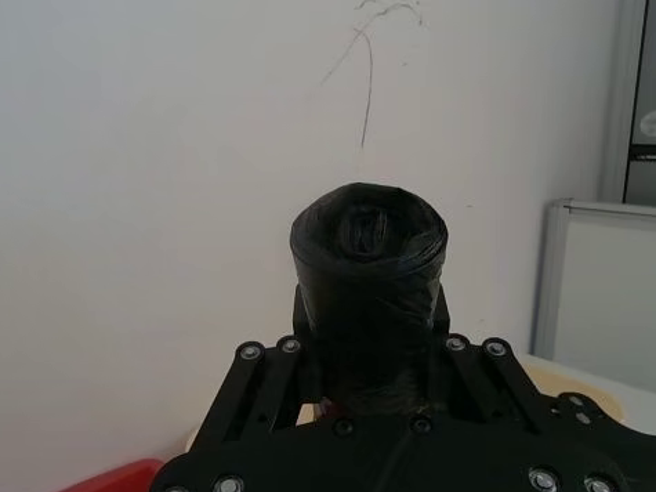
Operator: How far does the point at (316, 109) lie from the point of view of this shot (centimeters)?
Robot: 49.2 centimeters
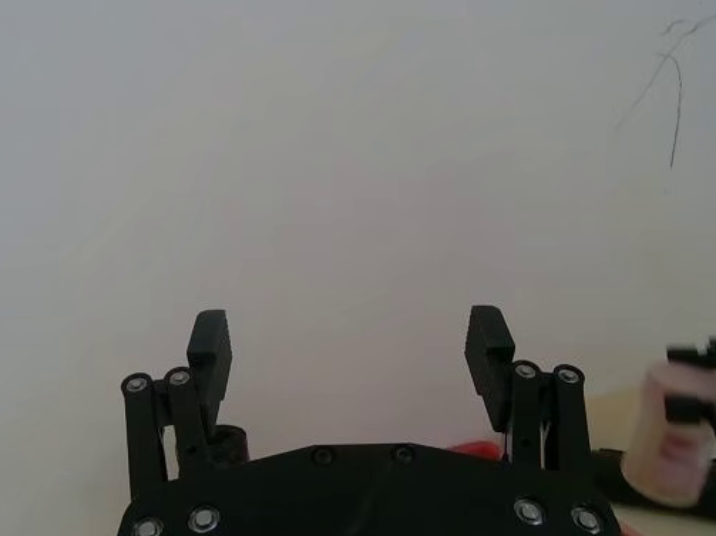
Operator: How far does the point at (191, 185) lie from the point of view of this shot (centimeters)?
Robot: 38.8 centimeters
